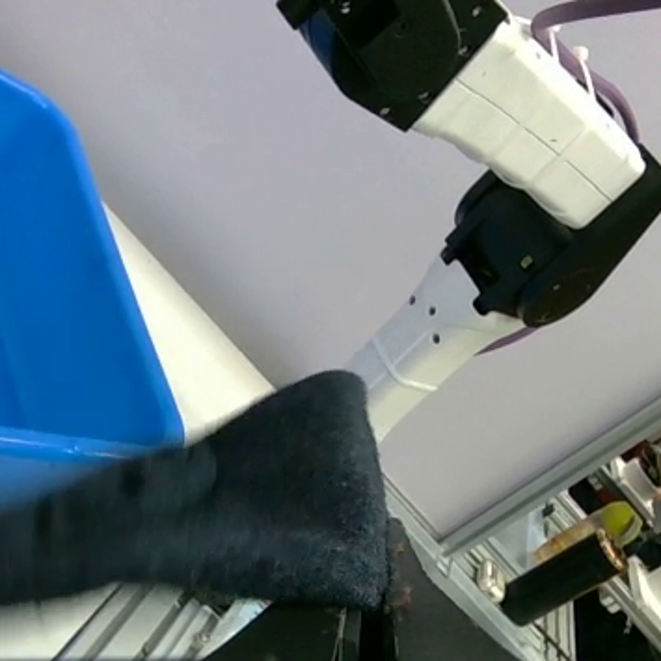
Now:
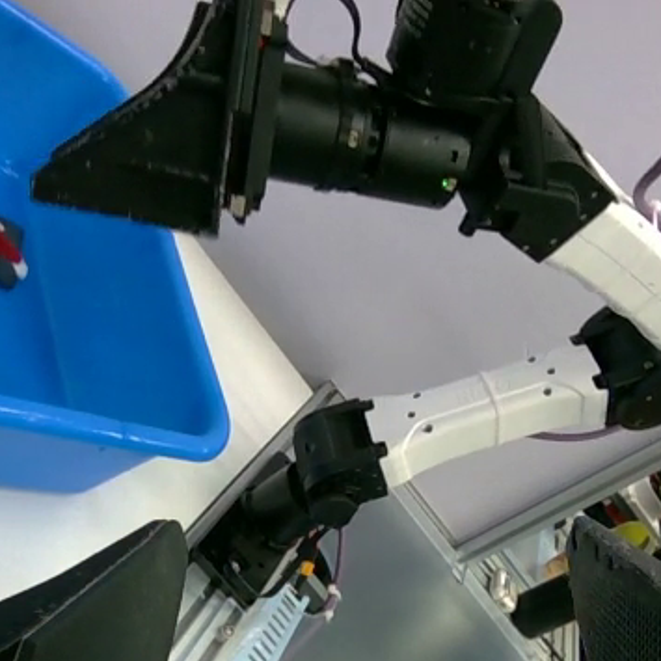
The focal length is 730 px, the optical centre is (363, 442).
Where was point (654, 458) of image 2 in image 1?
[630, 434]
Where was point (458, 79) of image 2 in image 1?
moved
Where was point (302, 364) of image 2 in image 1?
[271, 371]
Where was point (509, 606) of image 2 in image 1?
[497, 595]
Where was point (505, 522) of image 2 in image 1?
[486, 511]
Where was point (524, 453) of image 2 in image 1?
[497, 441]
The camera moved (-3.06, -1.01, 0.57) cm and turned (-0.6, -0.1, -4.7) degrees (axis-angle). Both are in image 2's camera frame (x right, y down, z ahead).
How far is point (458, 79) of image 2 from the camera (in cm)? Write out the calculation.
Same point in image 1: it moved, so can't triangulate
Depth by eye ≈ 33.3 cm
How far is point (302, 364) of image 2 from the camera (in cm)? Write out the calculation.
Same point in image 1: (271, 371)
Lens distortion: small
Without the rotation = (271, 371) rotated by (0.6, 0.1, 4.7) degrees = (279, 356)
Disparity in x = 279 - 302 = -23 px
Pixels from centre = 279 - 363 = -84 px
Depth = (focal length * move right - pixels from centre * move ahead) / disparity = (730 * (-3.06) - (-84) * 0.57) / (-23) = (-2233.8 - (-47.88)) / (-23) = -2185.92 / (-23) = 95.0 cm
